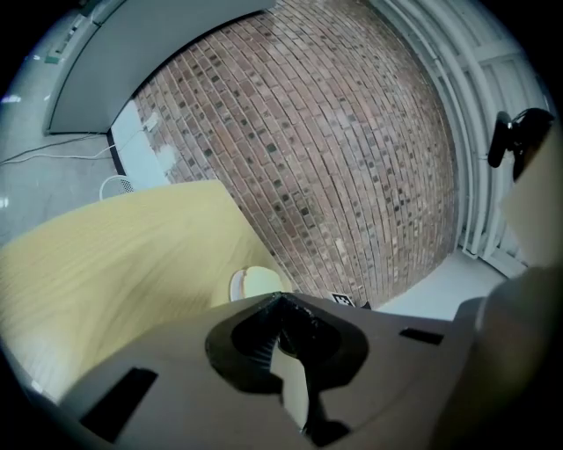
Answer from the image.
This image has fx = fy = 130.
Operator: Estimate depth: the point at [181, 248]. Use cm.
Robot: 20.5 centimeters
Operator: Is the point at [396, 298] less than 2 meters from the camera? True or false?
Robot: true
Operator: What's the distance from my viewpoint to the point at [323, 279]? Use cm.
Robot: 93.8 centimeters
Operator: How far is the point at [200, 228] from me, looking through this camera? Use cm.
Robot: 27.8 centimeters
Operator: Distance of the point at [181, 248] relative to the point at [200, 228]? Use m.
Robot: 0.081 meters
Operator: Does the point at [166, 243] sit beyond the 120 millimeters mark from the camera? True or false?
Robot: true
